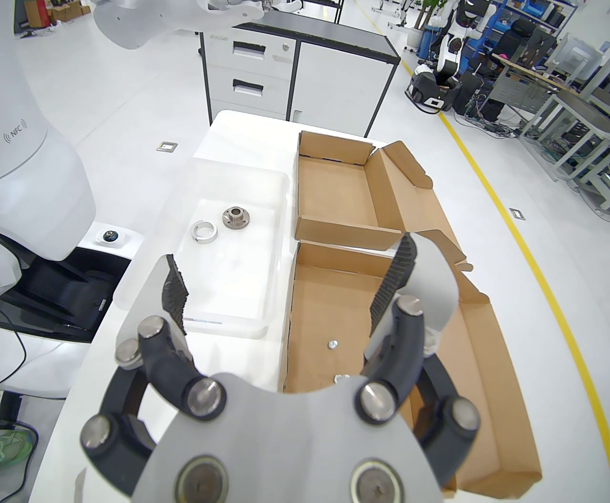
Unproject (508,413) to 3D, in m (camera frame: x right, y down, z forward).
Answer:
(0.387, 0.301, 0.361)

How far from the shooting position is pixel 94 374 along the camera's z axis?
29.8cm

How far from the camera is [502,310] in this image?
131.6 cm

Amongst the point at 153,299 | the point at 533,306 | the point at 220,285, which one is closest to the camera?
the point at 153,299

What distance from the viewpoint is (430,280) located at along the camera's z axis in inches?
3.28

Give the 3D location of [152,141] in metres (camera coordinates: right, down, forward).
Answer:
(-1.078, -0.793, 1.740)

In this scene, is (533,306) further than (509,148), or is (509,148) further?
(509,148)

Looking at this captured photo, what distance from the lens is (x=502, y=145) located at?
108.91 inches

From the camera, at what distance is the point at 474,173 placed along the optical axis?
2.20 metres

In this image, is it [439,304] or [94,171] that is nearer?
[439,304]

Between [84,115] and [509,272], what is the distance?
11.534 ft

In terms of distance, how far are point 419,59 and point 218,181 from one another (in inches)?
213.04

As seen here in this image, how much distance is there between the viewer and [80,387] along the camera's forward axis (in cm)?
28.7

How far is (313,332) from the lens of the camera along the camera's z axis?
375 millimetres

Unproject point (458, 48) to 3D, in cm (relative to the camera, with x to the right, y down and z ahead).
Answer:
(218.7, -255.4, 269.4)

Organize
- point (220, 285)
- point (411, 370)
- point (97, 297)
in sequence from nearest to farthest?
1. point (411, 370)
2. point (220, 285)
3. point (97, 297)

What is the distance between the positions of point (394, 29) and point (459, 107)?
8.649 feet

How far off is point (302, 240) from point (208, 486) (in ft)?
1.18

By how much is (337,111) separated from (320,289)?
86.4cm

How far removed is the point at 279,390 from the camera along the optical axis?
11.40 inches

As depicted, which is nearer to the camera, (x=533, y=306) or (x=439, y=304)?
(x=439, y=304)

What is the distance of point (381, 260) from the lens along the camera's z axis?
0.41 metres

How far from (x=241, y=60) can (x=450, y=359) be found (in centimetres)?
115.7
